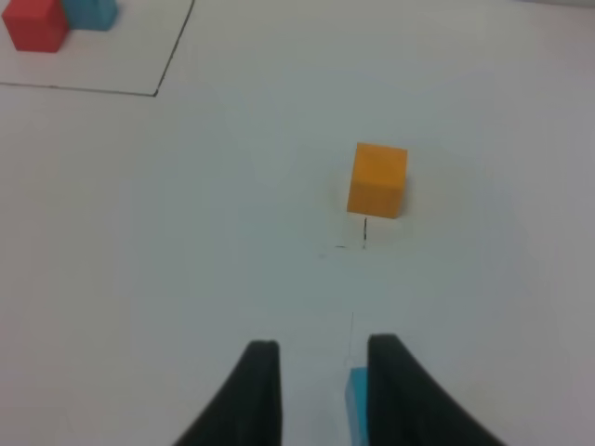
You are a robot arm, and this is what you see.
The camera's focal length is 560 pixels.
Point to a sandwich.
No sandwich in view, so I can't say.
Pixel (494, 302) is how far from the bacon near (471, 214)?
The camera can't see the bacon from here.
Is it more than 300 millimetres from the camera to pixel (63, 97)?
Yes
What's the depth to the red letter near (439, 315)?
There isn't a red letter in this view.
